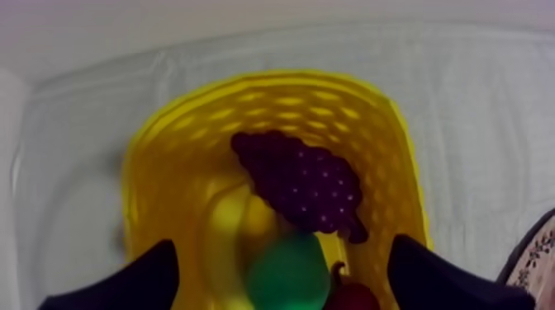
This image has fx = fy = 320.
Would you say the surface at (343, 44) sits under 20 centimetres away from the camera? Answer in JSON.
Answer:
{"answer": false}
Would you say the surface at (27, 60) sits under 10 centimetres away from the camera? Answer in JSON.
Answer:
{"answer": false}
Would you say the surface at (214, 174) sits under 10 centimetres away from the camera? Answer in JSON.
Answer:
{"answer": false}
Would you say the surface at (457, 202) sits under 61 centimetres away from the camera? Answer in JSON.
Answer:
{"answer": true}
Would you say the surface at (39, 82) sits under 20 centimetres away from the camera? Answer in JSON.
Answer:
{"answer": false}
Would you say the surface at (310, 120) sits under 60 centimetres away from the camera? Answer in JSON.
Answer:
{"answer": true}
